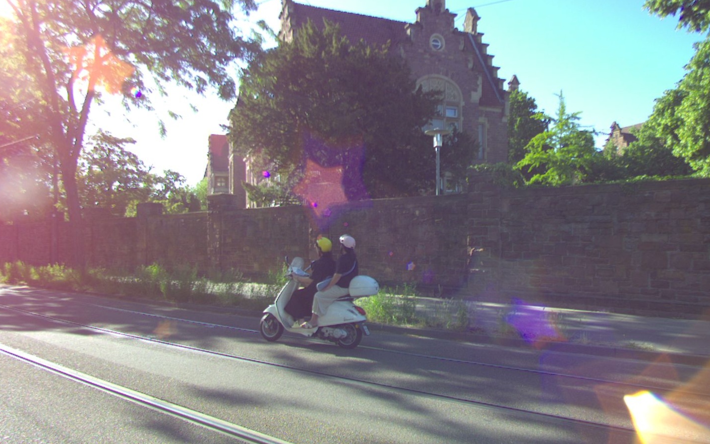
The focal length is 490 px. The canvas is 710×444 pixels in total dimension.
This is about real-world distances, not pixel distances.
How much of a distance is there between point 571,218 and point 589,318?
6.48ft

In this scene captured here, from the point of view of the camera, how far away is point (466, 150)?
64.0ft

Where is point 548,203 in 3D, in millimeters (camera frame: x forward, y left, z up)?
(9650, -3790, 350)

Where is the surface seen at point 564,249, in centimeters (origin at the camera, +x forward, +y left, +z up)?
(941, -403, -52)

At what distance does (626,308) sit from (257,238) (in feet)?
33.7

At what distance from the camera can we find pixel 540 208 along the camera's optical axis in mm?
9707

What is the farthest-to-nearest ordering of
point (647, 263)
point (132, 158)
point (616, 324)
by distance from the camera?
point (132, 158), point (647, 263), point (616, 324)

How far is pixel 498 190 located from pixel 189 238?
11453 millimetres

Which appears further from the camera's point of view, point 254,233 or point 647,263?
point 254,233

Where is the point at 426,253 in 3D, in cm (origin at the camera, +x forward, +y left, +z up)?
(1140, -165, -70)

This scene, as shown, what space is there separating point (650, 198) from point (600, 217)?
0.88 meters

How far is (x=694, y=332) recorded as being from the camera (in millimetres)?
6975

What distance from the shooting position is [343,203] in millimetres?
12976

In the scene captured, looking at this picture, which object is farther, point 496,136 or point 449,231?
point 496,136

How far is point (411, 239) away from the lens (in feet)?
38.2

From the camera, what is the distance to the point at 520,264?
999 cm

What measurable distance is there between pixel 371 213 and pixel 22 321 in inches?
304

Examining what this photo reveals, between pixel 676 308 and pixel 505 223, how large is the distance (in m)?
3.32

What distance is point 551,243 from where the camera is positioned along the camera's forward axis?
31.5 feet

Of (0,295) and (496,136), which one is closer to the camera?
(0,295)

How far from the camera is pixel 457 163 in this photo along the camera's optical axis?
19.5m

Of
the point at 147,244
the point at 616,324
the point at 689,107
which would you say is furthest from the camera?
the point at 147,244

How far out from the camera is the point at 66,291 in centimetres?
1509
